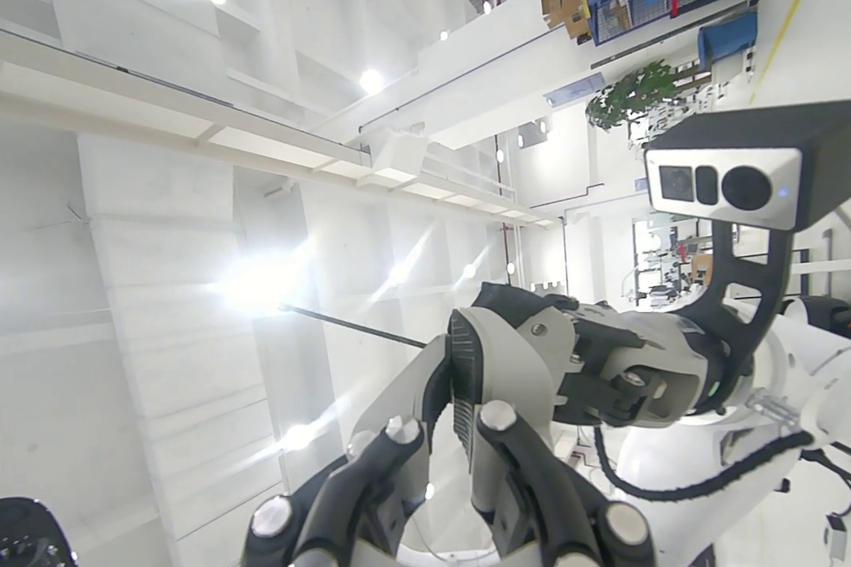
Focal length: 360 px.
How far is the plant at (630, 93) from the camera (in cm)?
451.7
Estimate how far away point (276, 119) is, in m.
4.62
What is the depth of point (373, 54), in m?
5.50
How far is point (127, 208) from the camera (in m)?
3.75
